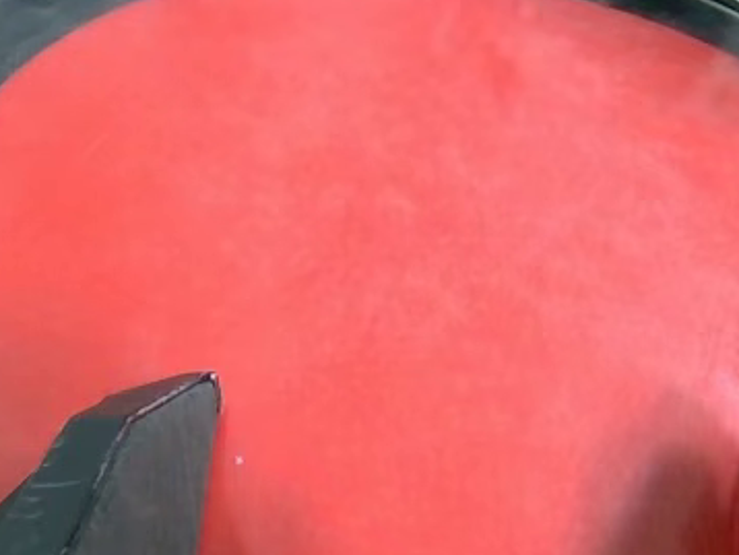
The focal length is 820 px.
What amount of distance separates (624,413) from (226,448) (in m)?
0.06

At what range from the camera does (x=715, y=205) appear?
137 mm

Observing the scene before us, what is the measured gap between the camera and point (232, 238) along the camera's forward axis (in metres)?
0.12

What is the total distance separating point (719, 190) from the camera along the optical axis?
139 mm

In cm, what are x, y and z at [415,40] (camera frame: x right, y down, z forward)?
(0.9, -4.5, 15.5)

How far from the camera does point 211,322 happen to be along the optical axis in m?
0.11

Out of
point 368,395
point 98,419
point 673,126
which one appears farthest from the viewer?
point 673,126

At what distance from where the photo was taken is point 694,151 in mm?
145

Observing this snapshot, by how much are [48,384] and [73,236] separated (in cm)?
2.5

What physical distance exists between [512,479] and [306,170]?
5.9 centimetres

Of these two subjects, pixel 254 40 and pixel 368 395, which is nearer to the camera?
pixel 368 395

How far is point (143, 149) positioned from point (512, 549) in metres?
0.08

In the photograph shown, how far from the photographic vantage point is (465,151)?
0.457ft

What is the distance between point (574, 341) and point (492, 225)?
0.078 ft

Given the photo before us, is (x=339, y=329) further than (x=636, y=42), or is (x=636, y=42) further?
(x=636, y=42)

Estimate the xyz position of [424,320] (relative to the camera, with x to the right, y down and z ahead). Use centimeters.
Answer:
(0.8, 0.6, 11.8)

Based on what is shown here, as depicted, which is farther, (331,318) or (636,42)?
(636,42)

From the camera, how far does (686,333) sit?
12.1cm

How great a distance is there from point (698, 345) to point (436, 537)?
0.05 metres

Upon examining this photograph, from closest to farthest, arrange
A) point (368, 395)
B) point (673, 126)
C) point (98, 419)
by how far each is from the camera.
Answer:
point (98, 419) < point (368, 395) < point (673, 126)

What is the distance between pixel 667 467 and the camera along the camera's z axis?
107 millimetres

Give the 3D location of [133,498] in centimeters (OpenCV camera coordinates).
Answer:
(-2.1, 2.0, 7.4)

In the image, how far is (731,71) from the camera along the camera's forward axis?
0.16 meters
